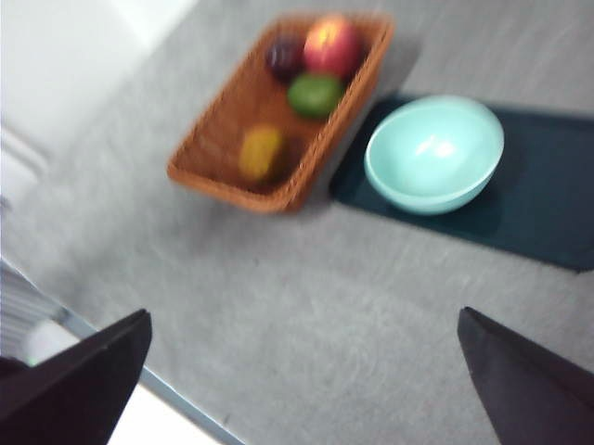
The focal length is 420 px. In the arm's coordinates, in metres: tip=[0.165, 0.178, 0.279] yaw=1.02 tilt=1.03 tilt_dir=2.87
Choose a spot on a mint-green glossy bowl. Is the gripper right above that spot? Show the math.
Mint-green glossy bowl: at (433, 153)
Spot straight below the gripper: (443, 438)
Offset right in the picture: about 0.039 m, after correcting for the viewing angle (in raw pixels, the point is left of the landing spot)
Offset up in the picture: about 0.262 m
Picture right, in the arm's axes = (cos(yaw), sin(yaw)) = (cos(1.02), sin(1.02)) = (0.523, 0.852)
Picture up, in the arm's axes = (-sin(yaw), cos(yaw)) = (-0.852, 0.523)
Move = offset right * picture right + offset up * picture up = 0.039 * (0.523, 0.852) + 0.262 * (-0.852, 0.523) = (-0.203, 0.170) m
Target = tip + move = (0.165, 0.178) + (-0.203, 0.170) = (-0.038, 0.348) m
Length of the move = sqrt((-0.203)^2 + 0.170^2) = 0.265 m
Lined up (within 0.02 m)? 0.265 >= 0.02, so no
